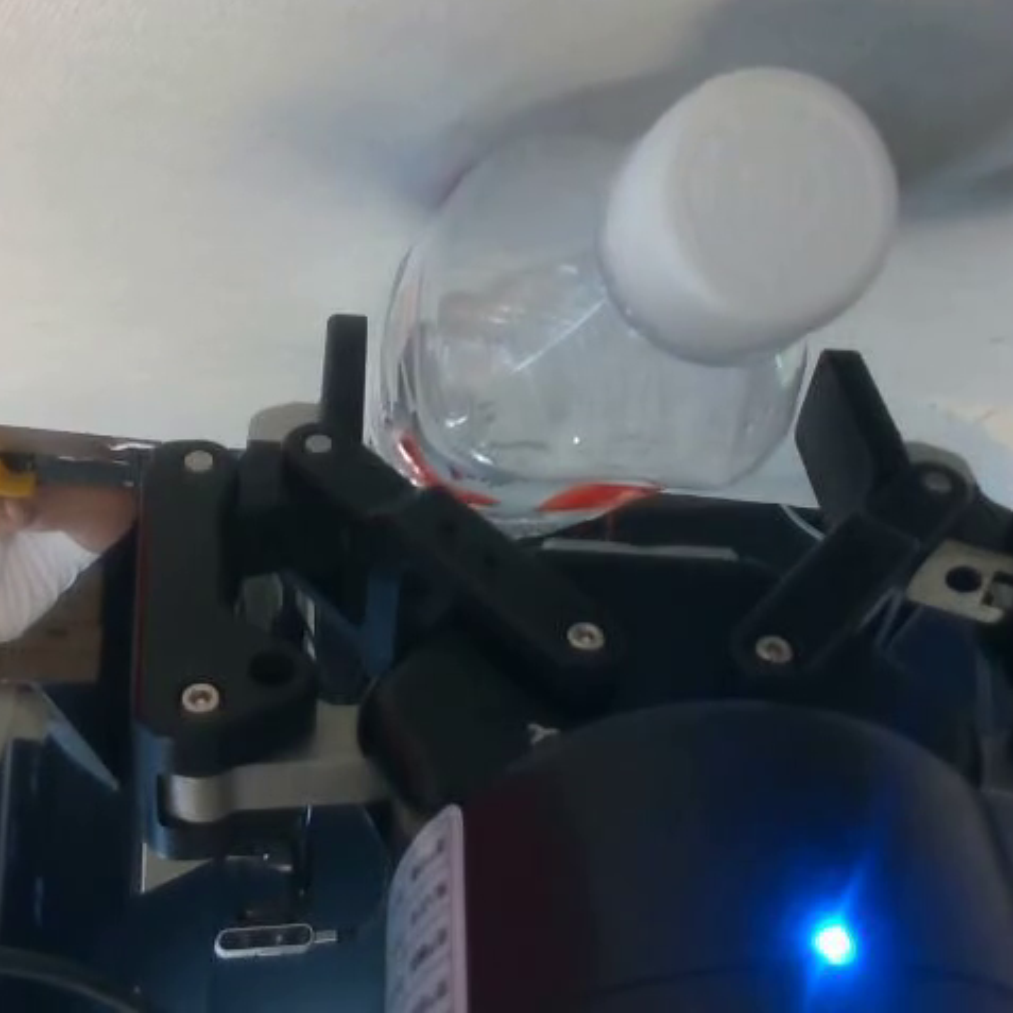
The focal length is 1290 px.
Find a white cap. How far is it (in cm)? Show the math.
Position in the image: (752, 204)
Endpoints: (656, 125), (842, 311)
Size in pixels = √((842 - 656)² + (311 - 125)²) = 263 px
Actual size ≈ 3.1 cm
Depth = focal length · actual size / size in pixels = 1290 · 3.1 / 263 = 15.2 cm
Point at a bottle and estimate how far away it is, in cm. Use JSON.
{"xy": [629, 370], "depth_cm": 19.0}
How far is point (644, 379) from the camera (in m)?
0.191
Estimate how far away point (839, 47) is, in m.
0.179
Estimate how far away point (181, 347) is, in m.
0.426
